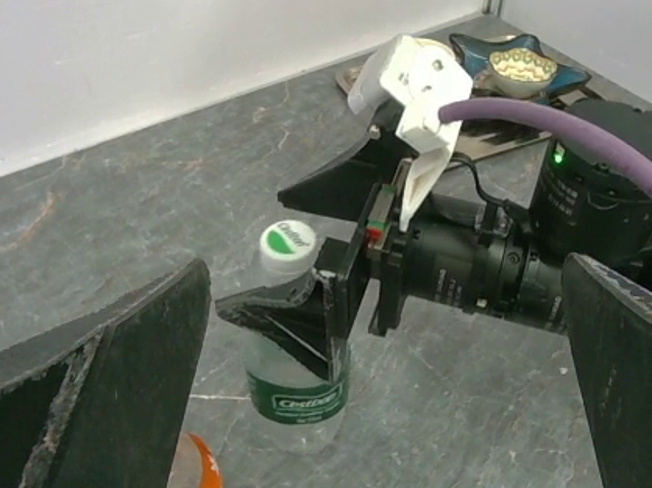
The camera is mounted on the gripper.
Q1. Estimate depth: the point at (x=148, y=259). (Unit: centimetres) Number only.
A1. 64.4

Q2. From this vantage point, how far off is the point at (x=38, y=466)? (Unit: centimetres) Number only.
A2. 8.8

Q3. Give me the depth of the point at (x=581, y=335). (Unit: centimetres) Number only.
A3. 13.3

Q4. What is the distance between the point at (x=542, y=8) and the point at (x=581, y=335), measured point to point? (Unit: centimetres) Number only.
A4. 100.1

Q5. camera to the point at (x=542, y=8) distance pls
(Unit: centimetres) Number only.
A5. 98.5

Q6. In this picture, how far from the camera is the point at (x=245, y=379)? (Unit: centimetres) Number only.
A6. 55.0

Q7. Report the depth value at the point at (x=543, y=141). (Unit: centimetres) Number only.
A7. 77.9

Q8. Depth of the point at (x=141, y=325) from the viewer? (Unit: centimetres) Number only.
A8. 11.7

